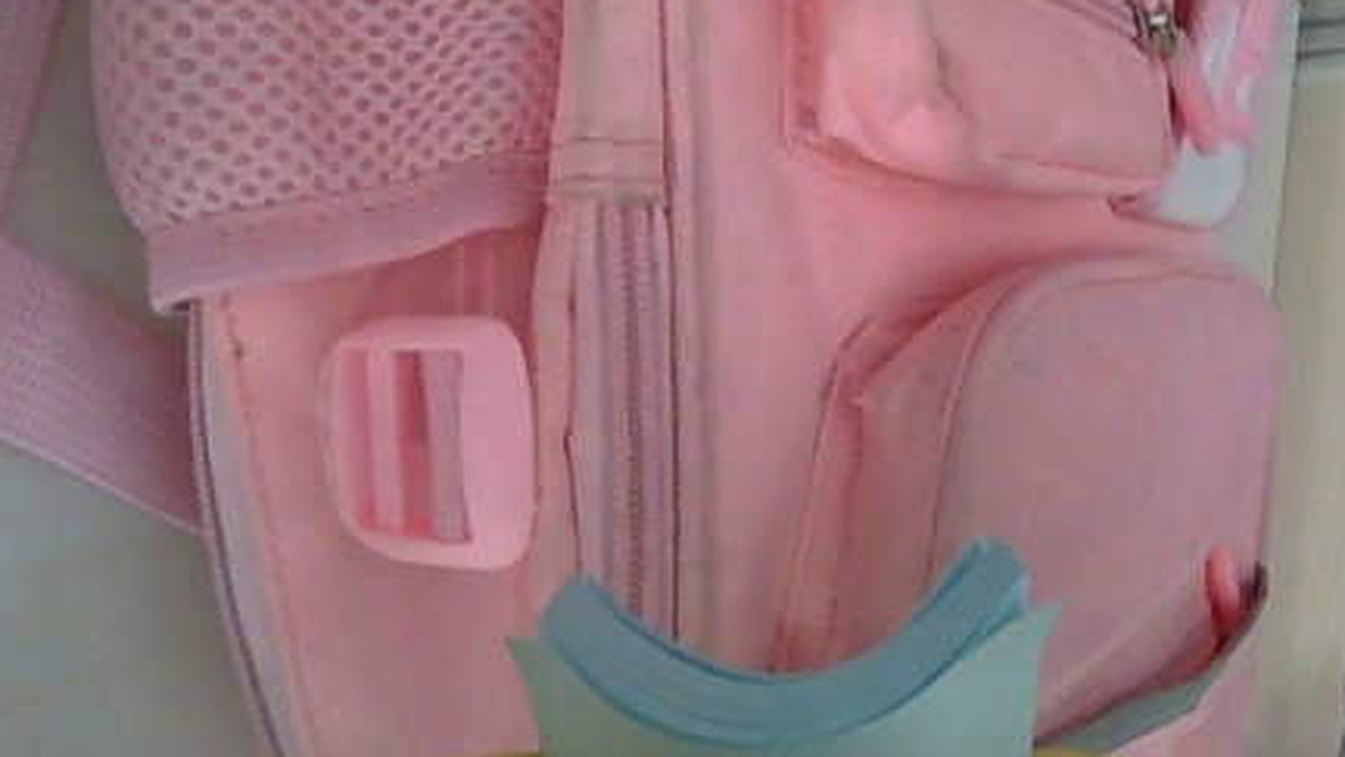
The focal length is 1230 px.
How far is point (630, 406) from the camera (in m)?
0.161
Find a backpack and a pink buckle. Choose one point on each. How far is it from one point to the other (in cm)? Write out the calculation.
Backpack: pixel (689, 63), depth ≈ 15.7 cm
Pink buckle: pixel (428, 400), depth ≈ 16.1 cm
Offset in the image plane ≈ 5.6 cm
Depth offset = 16.1 - 15.7 = 0.4 cm
Total distance = sqrt(offset in the image plane^2 + depth offset^2) = sqrt(5.6^2 + 0.4^2) = 5.6 cm
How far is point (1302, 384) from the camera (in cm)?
73.2
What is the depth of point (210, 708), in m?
0.204
